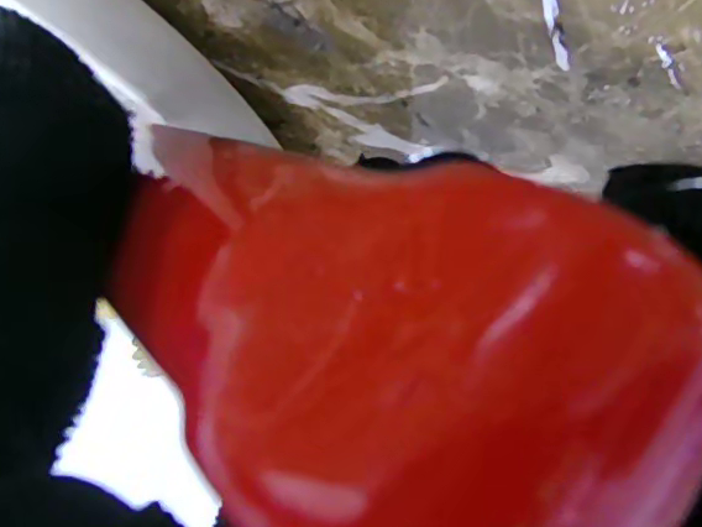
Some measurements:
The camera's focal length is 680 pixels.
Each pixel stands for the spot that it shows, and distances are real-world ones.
What's the as-the-crow-flies distance from point 693,115 to point 166,16? 13.3 cm.
Which object has the greater depth, point 693,115 or point 166,16? Point 166,16.
How much farther from the viewer is point 173,56 than point 33,115? 8.1 cm.
What's the camera depth reading for point 577,155? 16.1 cm.
